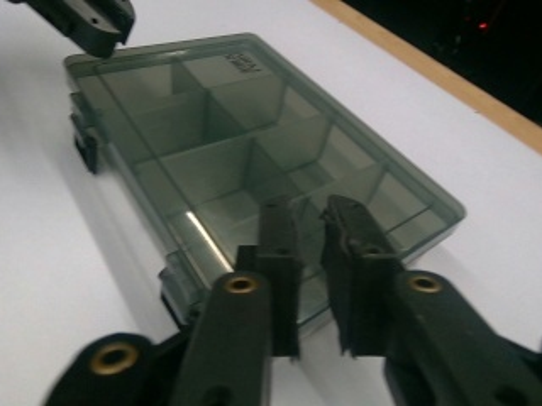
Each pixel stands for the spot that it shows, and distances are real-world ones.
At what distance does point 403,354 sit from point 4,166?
23.1 centimetres

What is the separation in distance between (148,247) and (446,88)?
388 millimetres

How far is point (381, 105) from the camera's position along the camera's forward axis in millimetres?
330

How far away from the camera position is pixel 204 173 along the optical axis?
0.197 m

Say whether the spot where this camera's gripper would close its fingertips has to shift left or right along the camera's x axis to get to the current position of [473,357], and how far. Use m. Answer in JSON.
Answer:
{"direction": "right", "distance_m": 0.018}

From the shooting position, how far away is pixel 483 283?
21.5 cm

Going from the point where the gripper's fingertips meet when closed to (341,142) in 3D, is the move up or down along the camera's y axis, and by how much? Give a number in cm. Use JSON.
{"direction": "up", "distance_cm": 4.5}

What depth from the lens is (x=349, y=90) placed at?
1.112 feet

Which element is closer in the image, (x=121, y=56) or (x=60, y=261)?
(x=60, y=261)

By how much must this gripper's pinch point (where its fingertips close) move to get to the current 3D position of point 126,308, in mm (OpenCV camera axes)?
(-77, 42, 56)

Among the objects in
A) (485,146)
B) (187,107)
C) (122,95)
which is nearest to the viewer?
(122,95)

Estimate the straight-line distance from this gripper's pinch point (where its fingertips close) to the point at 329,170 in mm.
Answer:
146

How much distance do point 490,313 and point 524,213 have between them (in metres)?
0.104

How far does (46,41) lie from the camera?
0.301 metres

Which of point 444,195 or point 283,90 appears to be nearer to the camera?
point 444,195

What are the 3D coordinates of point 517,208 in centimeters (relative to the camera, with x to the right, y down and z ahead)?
(18.2, 0.4, 26.7)

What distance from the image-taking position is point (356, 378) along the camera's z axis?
165 mm

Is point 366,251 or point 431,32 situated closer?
point 366,251

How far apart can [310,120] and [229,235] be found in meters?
0.102

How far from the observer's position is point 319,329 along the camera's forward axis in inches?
7.00

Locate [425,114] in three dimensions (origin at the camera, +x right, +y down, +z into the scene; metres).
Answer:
(0.142, -0.082, 0.334)

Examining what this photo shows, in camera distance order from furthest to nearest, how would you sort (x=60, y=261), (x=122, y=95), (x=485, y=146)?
(x=485, y=146) > (x=122, y=95) > (x=60, y=261)

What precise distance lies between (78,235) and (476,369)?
188 mm

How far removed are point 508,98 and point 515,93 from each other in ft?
0.118

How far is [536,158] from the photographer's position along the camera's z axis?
0.317 metres

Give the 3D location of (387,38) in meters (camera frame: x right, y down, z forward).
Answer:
(0.157, -0.223, 0.493)

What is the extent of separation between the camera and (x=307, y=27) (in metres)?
0.417
